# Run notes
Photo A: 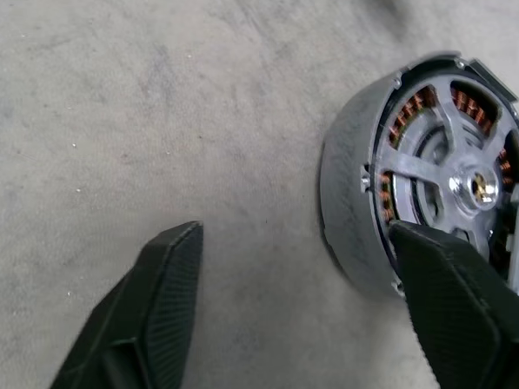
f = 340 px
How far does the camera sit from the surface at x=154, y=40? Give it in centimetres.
approximately 11 cm
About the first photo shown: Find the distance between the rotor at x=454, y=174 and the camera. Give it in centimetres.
approximately 12 cm
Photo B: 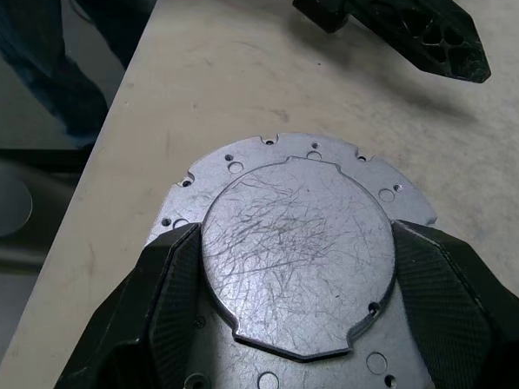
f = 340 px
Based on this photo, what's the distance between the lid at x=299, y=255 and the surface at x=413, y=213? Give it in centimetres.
approximately 4 cm
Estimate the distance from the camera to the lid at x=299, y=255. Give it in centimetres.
approximately 10 cm
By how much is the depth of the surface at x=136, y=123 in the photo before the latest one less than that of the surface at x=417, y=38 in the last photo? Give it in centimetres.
7 cm
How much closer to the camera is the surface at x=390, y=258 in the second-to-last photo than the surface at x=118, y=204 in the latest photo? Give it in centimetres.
5 cm
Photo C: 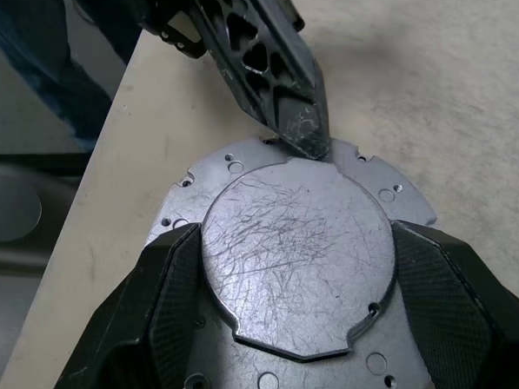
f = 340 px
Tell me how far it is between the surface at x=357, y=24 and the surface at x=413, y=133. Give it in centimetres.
approximately 9 cm
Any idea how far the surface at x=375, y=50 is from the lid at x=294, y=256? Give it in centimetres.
approximately 17 cm
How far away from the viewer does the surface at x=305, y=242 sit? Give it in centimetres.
approximately 10 cm
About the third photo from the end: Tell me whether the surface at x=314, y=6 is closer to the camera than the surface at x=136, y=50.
no
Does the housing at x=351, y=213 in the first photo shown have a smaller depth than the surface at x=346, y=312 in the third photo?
no
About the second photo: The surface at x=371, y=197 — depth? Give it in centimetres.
approximately 11 cm
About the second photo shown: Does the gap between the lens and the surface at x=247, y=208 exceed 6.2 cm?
yes
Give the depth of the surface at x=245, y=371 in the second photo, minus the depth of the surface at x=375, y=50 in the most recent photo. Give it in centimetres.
-13 cm
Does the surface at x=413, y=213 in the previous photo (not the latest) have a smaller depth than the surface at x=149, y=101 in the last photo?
yes
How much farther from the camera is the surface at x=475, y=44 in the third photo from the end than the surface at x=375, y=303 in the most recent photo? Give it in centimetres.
10 cm
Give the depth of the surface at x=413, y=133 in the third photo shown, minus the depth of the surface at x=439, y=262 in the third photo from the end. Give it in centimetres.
11 cm
